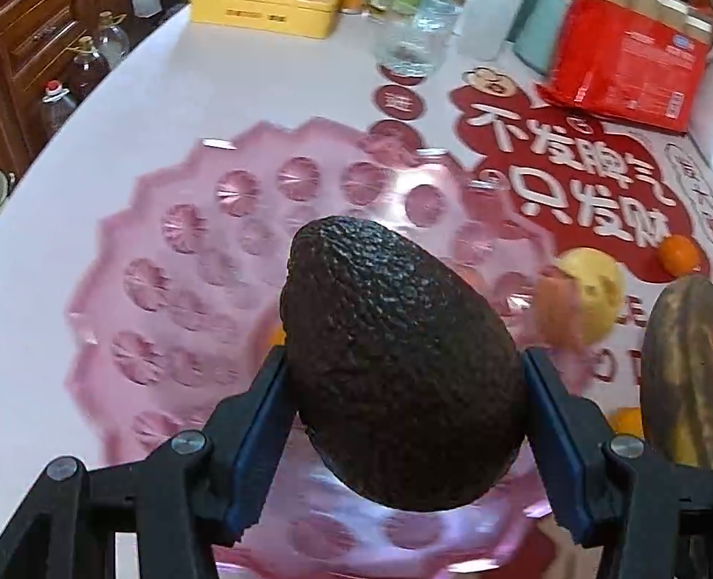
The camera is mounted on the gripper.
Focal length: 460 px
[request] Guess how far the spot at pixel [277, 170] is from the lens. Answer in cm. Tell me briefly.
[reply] 28.7 cm.
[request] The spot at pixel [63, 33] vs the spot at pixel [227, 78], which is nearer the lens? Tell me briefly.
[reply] That's the spot at pixel [227, 78].
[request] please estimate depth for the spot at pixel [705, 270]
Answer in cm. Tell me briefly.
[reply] The spot at pixel [705, 270] sits about 40.2 cm away.
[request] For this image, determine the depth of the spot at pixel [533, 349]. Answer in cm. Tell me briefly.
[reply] 10.6 cm, roughly.
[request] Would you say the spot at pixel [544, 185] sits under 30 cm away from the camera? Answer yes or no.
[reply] no
